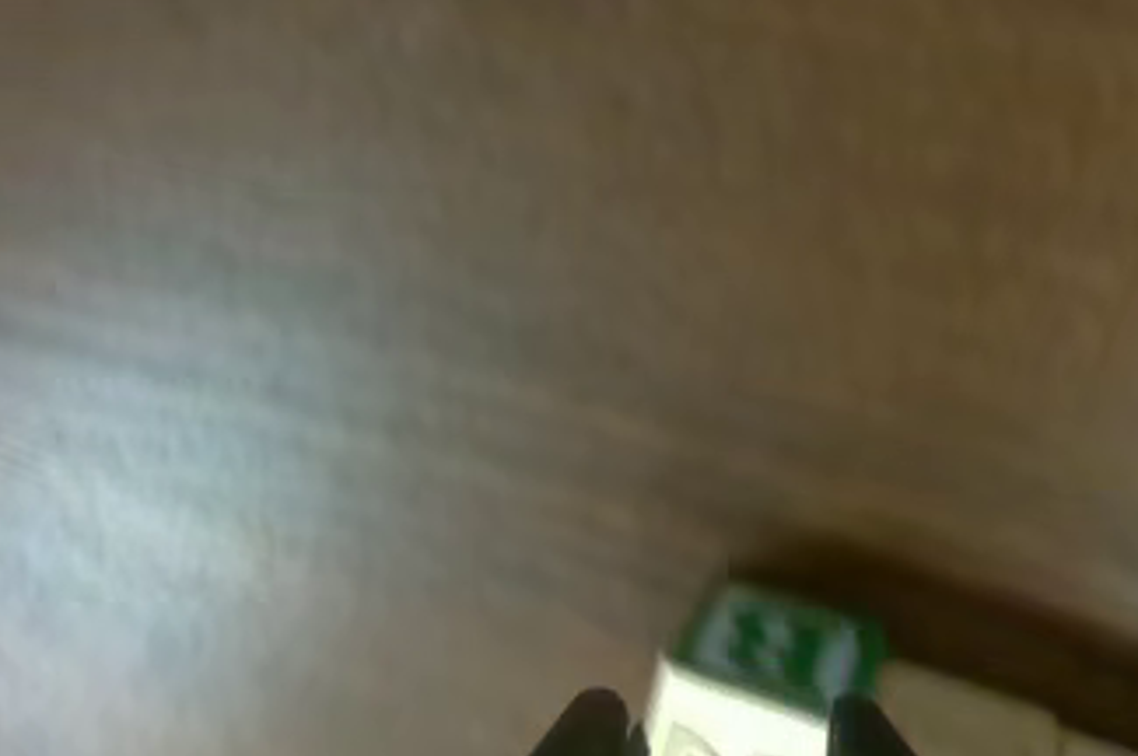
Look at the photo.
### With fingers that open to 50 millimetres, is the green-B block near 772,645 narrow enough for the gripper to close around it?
Yes

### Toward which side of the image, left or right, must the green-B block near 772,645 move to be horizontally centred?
Left

